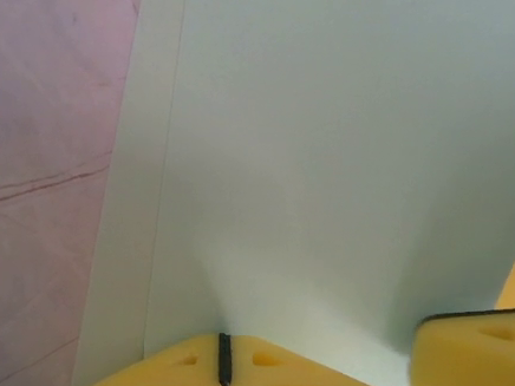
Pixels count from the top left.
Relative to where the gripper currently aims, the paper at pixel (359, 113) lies 2.7 cm right and 4.4 cm up.
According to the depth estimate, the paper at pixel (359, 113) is 9.3 cm from the camera.
